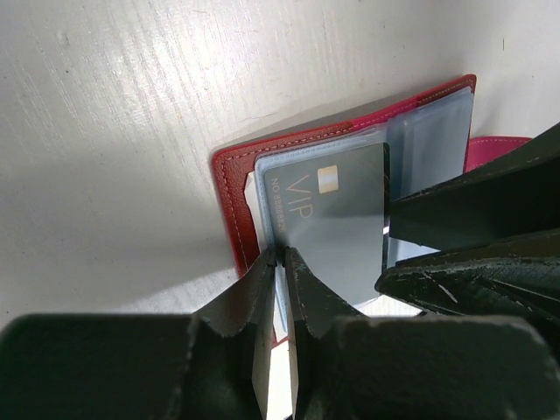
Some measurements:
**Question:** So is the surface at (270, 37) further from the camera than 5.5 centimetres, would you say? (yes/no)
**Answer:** Yes

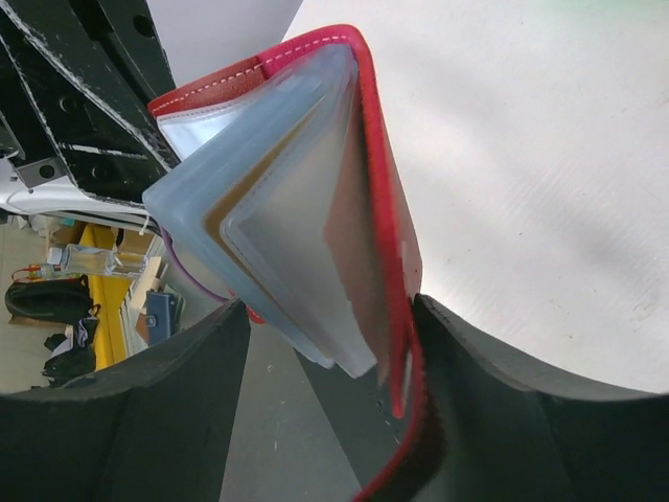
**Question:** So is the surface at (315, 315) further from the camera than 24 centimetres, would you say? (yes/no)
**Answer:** No

